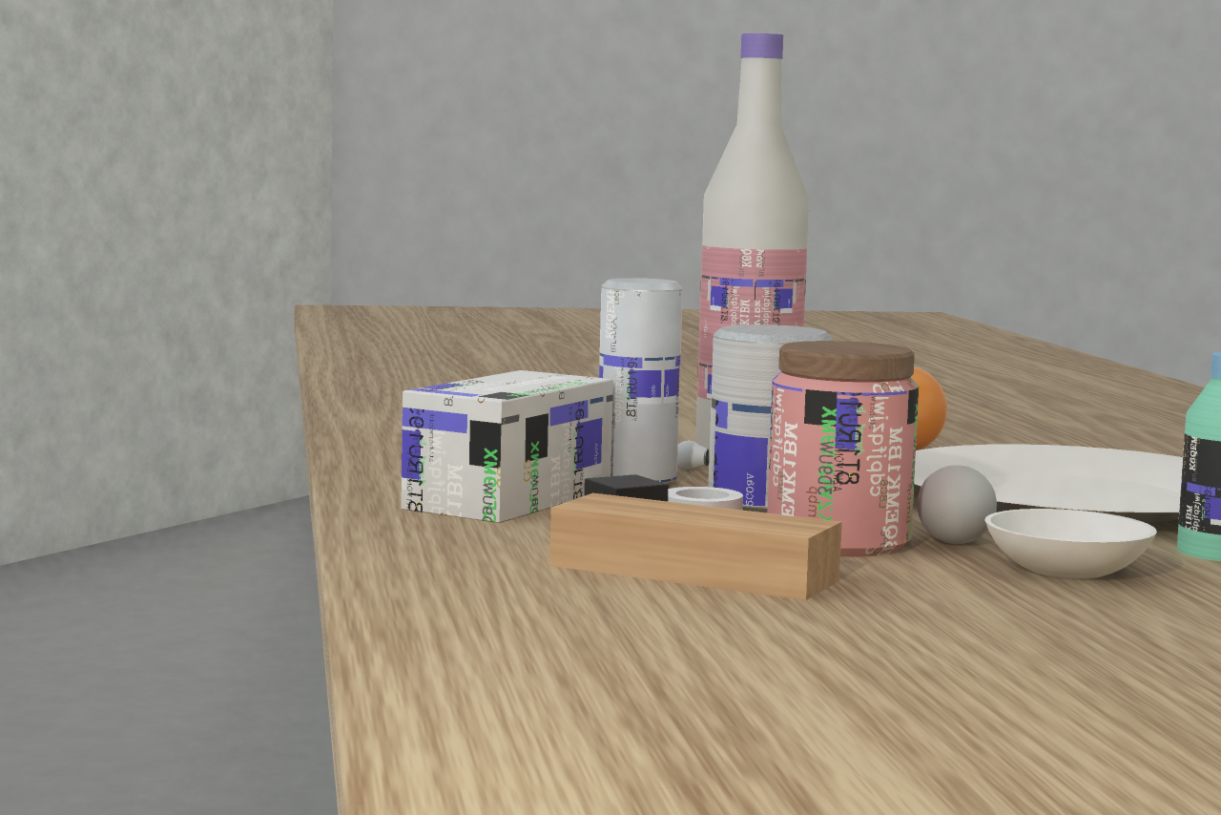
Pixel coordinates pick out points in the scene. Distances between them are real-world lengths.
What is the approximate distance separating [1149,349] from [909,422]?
9.878 feet

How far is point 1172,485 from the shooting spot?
1.312 meters

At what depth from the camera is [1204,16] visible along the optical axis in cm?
383.1

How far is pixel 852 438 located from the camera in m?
1.074

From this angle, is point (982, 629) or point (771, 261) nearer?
point (982, 629)

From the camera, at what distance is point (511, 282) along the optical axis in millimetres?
4713

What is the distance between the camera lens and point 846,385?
1073mm

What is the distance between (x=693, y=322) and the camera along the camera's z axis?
241.4 cm

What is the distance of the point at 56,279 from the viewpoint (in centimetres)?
418.4

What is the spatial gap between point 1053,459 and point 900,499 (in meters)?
0.319

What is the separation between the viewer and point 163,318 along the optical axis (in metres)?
4.476

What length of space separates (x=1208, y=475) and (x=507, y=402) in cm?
40.1

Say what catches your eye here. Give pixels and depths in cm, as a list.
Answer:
- bowl (1069, 553): 102.6 cm
- block (696, 545): 100.7 cm

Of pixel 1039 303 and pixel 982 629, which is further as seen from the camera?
pixel 1039 303

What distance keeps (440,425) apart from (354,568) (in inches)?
6.32

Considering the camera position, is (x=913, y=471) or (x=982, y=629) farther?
(x=913, y=471)

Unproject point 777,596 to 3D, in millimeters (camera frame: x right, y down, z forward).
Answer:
(84, 95, 990)

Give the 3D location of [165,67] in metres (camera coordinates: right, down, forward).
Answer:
(-0.998, -0.763, 4.406)
